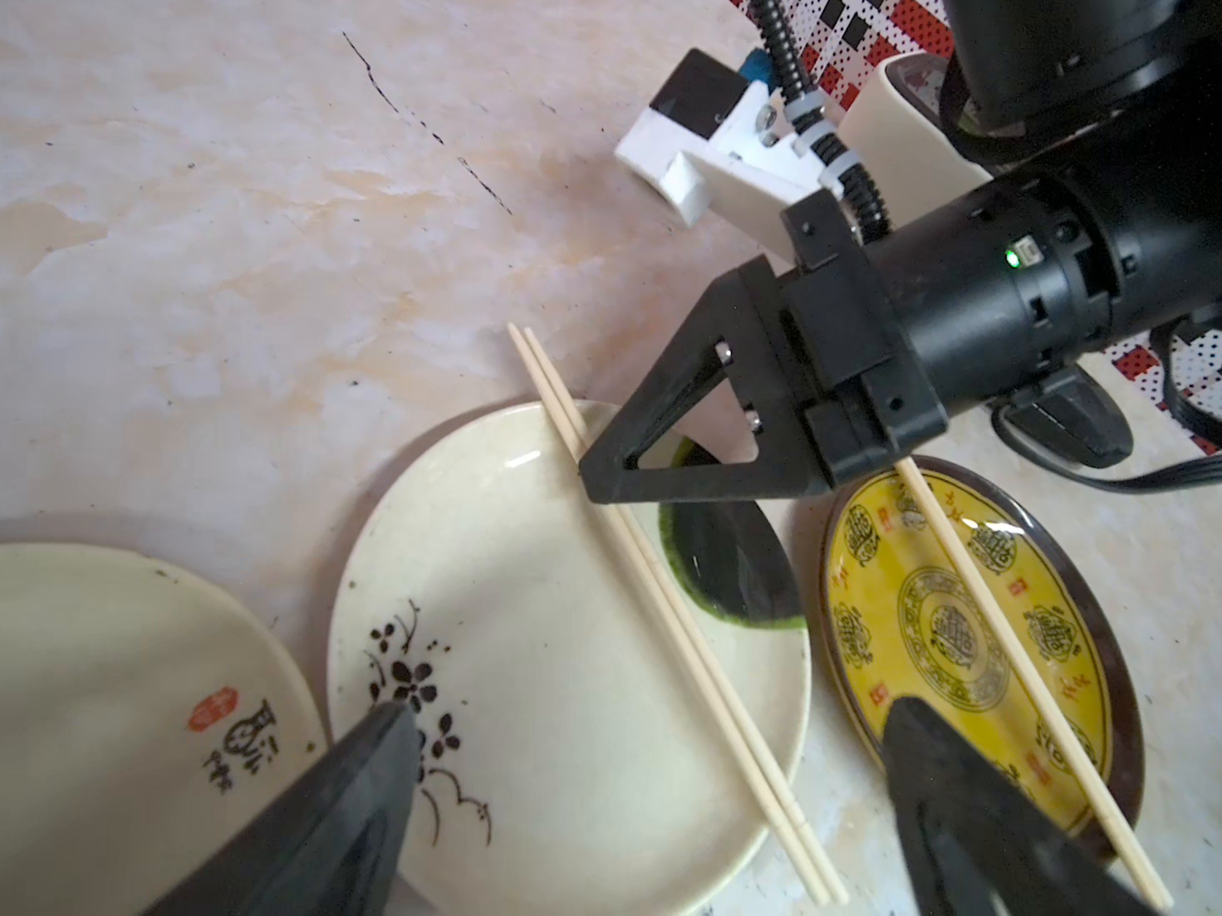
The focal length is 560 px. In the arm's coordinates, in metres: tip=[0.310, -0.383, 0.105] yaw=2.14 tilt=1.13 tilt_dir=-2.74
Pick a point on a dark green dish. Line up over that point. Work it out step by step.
Dark green dish: pixel (730, 557)
Where the gripper would land: (548, 781)
Gap right in the picture ≈ 0.062 m
Gap up in the picture ≈ 0.069 m
Picture right, in the arm's axes = (cos(yaw), sin(yaw)) = (cos(2.14), sin(2.14)) = (-0.539, 0.842)
Picture up, in the arm's axes = (-sin(yaw), cos(yaw)) = (-0.842, -0.539)
Move = gap right × picture right + gap up × picture up = 0.062 × (-0.539, 0.842) + 0.069 × (-0.842, -0.539) = (-0.092, 0.015) m
Target = tip + move = (0.310, -0.383) + (-0.092, 0.015) = (0.218, -0.368) m
Length of the move = √((-0.092)² + 0.015²) = 0.093 m
Lined up before moving (within 0.02 m)? 0.093 ≥ 0.02, so no
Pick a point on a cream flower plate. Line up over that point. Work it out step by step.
Cream flower plate: pixel (533, 698)
Where the gripper would land: (548, 781)
Gap right in the picture ≈ -0.006 m
Gap up in the picture ≈ 0.020 m
Picture right, in the arm's axes = (cos(yaw), sin(yaw)) = (cos(2.14), sin(2.14)) = (-0.539, 0.842)
Picture up, in the arm's axes = (-sin(yaw), cos(yaw)) = (-0.842, -0.539)
Move = gap right × picture right + gap up × picture up = -0.006 × (-0.539, 0.842) + 0.020 × (-0.842, -0.539) = (-0.014, -0.016) m
Target = tip + move = (0.310, -0.383) + (-0.014, -0.016) = (0.296, -0.399) m
Length of the move = √((-0.014)² + (-0.016)²) = 0.021 m
Lined up before moving (within 0.02 m)? 0.021 ≥ 0.02, so no
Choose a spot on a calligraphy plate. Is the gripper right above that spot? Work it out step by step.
Calligraphy plate: pixel (12, 698)
Where the gripper would land: (548, 781)
Gap right in the picture ≈ -0.130 m
Gap up in the picture ≈ 0.012 m
Picture right, in the arm's axes = (cos(yaw), sin(yaw)) = (cos(2.14), sin(2.14)) = (-0.539, 0.842)
Picture up, in the arm's axes = (-sin(yaw), cos(yaw)) = (-0.842, -0.539)
Move = gap right × picture right + gap up × picture up = -0.130 × (-0.539, 0.842) + 0.012 × (-0.842, -0.539) = (0.060, -0.116) m
Target = tip + move = (0.310, -0.383) + (0.060, -0.116) = (0.370, -0.499) m
Length of the move = √(0.060² + (-0.116)²) = 0.131 m
Lined up (within 0.02 m)? 0.131 ≥ 0.02, so no
